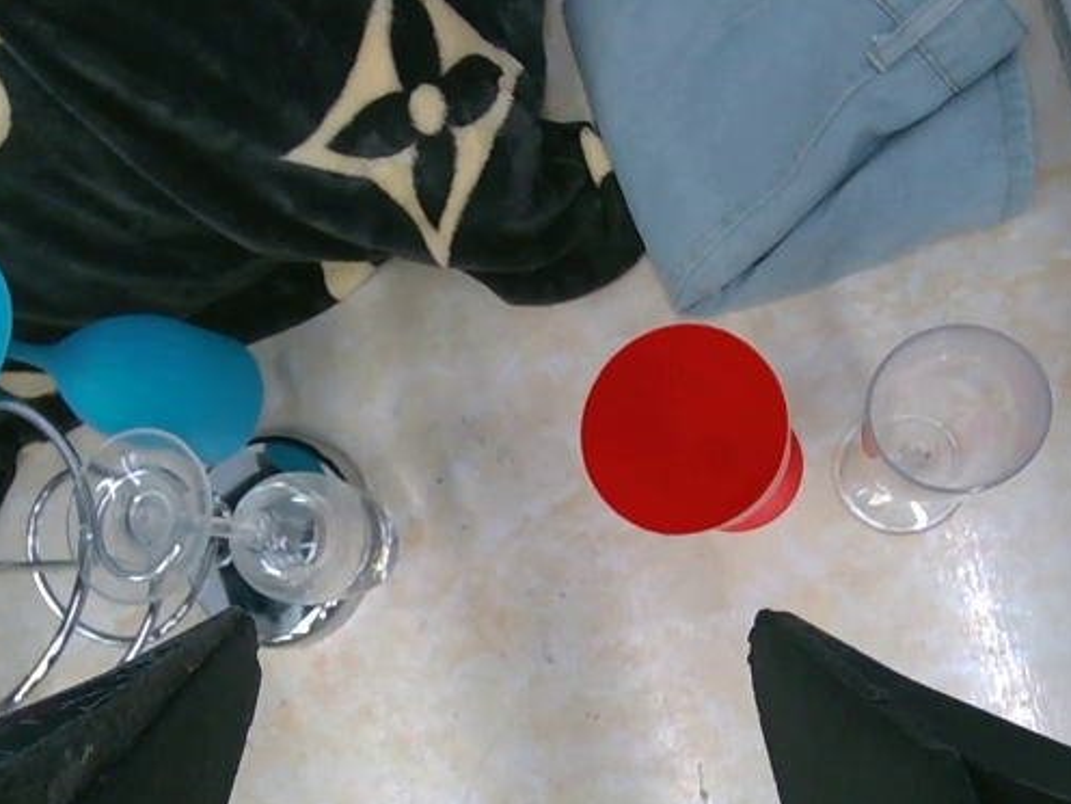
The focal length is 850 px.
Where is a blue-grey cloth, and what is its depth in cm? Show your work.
Location: (802, 132)
Edge pixels: (607, 148), (1033, 148)
Size in the image = 1033 - 607 = 426 px
Real size ≈ 21.6 cm
Distance from the camera = focal length · real size / size in the image = 850 · 21.6 / 426 = 43.1 cm
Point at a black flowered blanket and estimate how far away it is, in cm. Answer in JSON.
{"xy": [208, 154], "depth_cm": 43.6}
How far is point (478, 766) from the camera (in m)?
0.533
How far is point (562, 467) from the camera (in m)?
0.524
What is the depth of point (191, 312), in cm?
57.8
